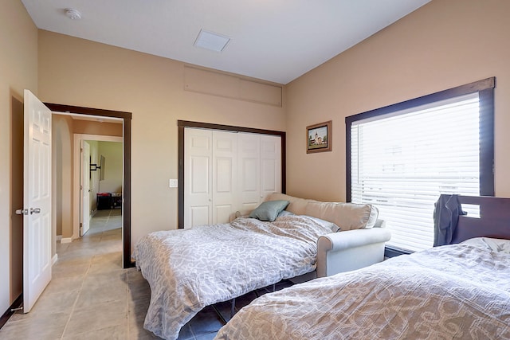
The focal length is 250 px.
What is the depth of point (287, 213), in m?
3.430
